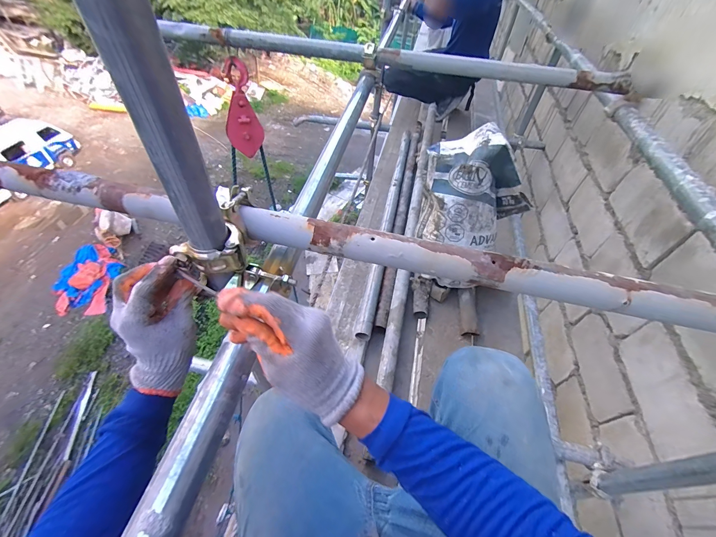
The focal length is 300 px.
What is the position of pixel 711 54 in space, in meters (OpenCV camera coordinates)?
(0.995, -0.603, 0.859)

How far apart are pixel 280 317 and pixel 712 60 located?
53.54 inches

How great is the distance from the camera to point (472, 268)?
397 mm

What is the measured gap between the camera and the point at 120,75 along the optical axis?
0.768ft

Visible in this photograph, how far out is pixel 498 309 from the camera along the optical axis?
103.1cm

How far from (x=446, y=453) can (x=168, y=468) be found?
10.38 inches

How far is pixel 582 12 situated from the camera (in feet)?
4.762

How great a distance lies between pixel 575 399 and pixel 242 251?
56.27 inches

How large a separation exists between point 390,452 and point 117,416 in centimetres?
32.7

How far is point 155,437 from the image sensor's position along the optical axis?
0.357 m

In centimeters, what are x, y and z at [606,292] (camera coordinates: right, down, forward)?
(30.6, 2.9, 37.5)

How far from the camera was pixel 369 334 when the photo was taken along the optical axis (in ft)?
3.064

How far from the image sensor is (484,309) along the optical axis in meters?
1.023

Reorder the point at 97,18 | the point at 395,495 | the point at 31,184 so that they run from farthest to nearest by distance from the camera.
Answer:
the point at 31,184 → the point at 395,495 → the point at 97,18

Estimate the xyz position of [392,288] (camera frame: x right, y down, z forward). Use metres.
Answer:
(0.119, 0.070, 1.050)

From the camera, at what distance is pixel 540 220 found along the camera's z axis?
1.775 m

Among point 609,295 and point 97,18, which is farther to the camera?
point 609,295

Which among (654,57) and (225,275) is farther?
(654,57)

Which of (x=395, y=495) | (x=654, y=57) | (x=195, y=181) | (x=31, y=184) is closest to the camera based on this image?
(x=195, y=181)

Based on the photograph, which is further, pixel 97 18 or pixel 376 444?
pixel 376 444

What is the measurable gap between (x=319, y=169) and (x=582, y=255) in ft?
4.225

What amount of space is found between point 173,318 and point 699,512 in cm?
120.1

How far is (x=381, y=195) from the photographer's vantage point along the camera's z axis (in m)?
1.412
